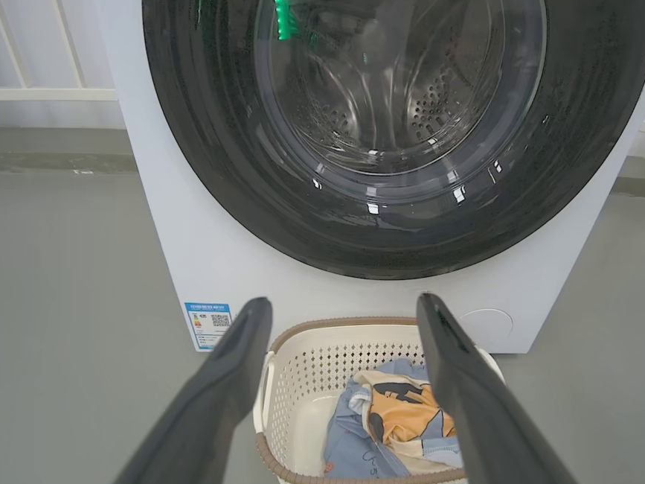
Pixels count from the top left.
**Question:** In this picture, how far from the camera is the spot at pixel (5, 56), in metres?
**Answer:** 1.184 m

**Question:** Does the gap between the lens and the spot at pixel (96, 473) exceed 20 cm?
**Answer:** yes

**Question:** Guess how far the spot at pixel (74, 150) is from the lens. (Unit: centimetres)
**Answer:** 125.5 cm

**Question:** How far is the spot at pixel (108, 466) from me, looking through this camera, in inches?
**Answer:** 19.6 in

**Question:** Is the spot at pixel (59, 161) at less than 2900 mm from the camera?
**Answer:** yes

